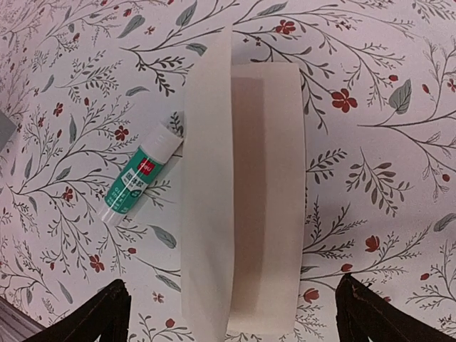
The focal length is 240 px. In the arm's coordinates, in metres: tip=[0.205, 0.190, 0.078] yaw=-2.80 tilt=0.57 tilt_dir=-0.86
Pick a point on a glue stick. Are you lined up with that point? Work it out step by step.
Glue stick: at (137, 182)
Going straight down, the gripper lands at: (236, 285)
Gap right in the picture: about -0.079 m
Gap up in the picture: about 0.052 m
Picture right, in the arm's axes = (cos(yaw), sin(yaw)) = (cos(-2.80), sin(-2.80)) = (-0.942, -0.335)
Picture up, in the arm's axes = (-sin(yaw), cos(yaw)) = (0.335, -0.942)
Move = gap right * picture right + gap up * picture up = -0.079 * (-0.942, -0.335) + 0.052 * (0.335, -0.942) = (0.092, -0.023) m
Goal = tip + move = (0.205, 0.190) + (0.092, -0.023) = (0.297, 0.167) m
Distance to move = sqrt(0.092^2 + (-0.023)^2) = 0.095 m
Lined up (within 0.02 m)? 0.095 >= 0.02, so no
